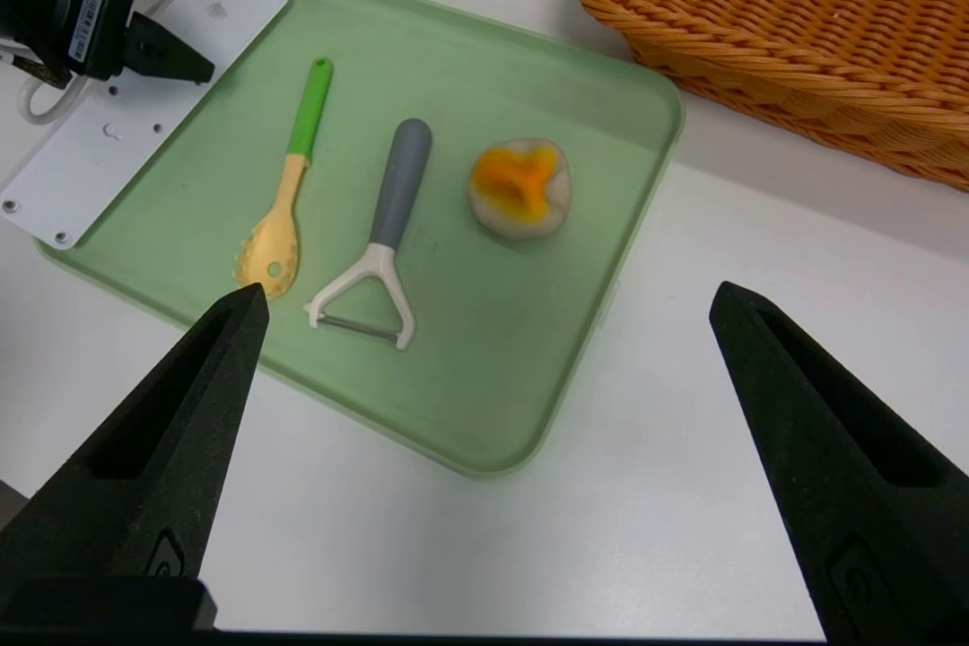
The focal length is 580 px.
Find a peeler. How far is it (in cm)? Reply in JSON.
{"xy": [406, 164], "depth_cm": 35.8}
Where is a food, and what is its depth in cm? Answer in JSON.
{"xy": [522, 178], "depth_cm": 31.7}
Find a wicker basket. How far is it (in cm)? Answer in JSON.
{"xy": [868, 73], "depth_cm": 25.7}
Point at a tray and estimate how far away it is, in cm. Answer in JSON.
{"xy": [462, 396], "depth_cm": 33.9}
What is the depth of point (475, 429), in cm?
33.3
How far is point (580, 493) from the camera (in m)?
0.318
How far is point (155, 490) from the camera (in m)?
0.074
